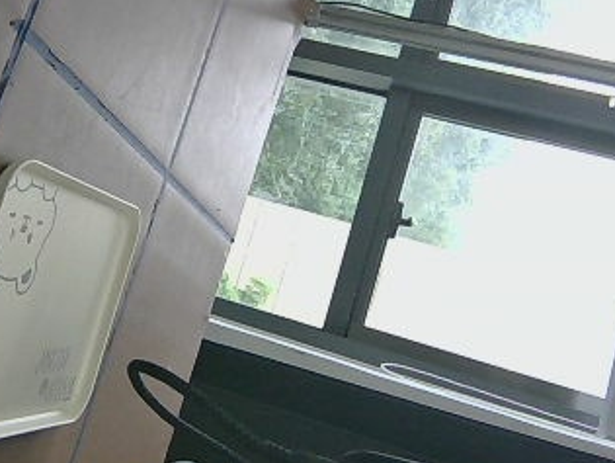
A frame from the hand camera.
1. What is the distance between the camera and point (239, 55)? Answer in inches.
45.8 inches
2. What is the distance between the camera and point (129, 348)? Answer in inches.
41.2 inches
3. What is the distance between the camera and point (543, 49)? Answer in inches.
54.5 inches
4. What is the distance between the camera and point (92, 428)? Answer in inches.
38.9 inches
